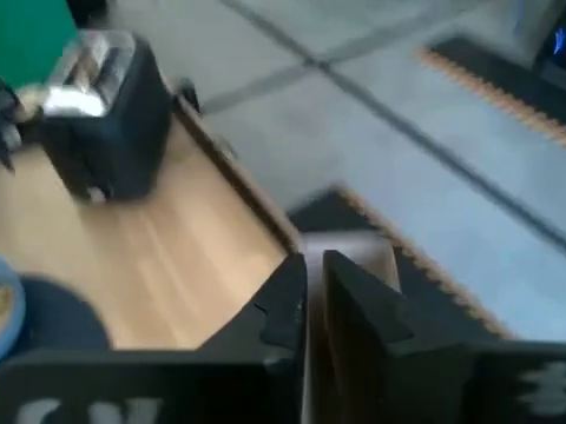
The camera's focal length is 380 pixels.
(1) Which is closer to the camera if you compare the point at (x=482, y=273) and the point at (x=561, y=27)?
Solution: Pretty sure it's the point at (x=482, y=273).
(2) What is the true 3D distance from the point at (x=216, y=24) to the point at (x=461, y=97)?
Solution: Best guess: 1.76m.
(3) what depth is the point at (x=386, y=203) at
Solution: Depth: 1.76m.
